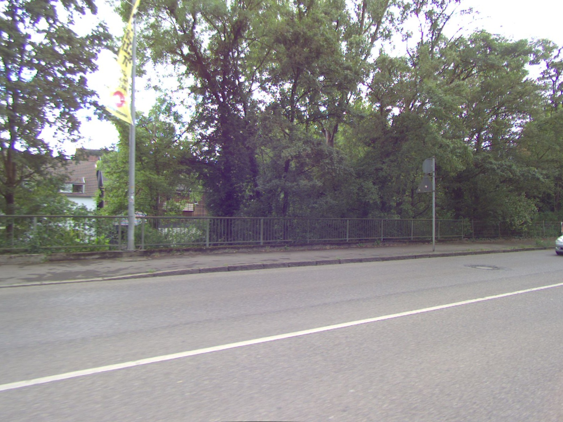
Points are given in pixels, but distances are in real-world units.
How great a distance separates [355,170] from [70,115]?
11761mm

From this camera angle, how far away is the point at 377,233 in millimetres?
16879

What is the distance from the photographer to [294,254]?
1100cm

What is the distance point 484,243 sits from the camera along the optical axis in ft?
55.4

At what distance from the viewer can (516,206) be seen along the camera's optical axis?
76.1 feet

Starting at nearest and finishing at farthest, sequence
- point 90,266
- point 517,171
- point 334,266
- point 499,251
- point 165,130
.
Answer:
point 90,266
point 334,266
point 499,251
point 165,130
point 517,171

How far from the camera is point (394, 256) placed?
480 inches

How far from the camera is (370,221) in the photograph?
1613 centimetres

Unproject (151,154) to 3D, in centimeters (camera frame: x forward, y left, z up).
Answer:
(1697, 651, 271)

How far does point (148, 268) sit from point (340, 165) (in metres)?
9.10

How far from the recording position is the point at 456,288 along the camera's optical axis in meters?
7.34

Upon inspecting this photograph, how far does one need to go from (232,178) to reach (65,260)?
29.8 feet

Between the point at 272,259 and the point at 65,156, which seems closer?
the point at 272,259

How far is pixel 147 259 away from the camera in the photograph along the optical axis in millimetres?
9398

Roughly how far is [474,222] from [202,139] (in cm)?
1699

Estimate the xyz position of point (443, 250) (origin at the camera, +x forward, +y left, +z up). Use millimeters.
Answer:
(13833, -6298, -1469)

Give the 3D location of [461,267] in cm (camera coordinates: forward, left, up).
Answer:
(1025, -517, -157)

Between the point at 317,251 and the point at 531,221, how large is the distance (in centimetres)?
2256

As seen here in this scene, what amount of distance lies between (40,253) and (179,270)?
421 cm

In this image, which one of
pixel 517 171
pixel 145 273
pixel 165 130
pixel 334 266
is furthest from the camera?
pixel 517 171

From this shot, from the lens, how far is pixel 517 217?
73.5 ft

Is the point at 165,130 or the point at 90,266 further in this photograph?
the point at 165,130
